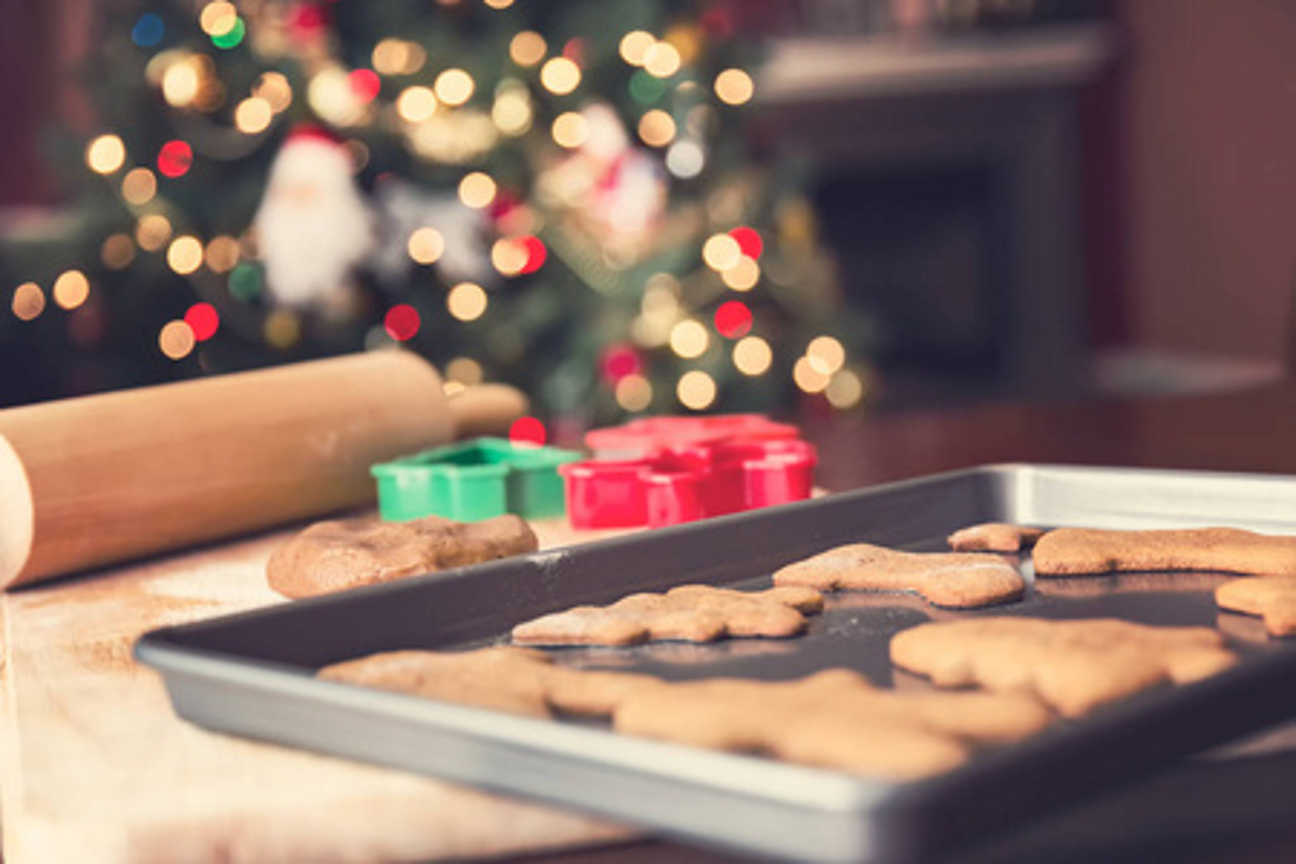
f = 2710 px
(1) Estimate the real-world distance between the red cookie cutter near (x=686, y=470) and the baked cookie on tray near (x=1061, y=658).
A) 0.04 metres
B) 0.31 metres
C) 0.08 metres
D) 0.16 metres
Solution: B
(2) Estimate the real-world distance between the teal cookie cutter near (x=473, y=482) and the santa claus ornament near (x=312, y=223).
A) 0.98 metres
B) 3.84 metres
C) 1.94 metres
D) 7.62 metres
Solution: A
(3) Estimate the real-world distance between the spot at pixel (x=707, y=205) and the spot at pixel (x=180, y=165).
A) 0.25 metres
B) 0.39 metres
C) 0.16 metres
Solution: B
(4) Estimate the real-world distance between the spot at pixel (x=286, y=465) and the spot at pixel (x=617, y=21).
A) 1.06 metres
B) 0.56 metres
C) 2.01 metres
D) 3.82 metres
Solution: A
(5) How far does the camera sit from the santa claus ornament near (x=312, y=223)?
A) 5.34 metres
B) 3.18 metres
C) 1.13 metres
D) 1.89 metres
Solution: D
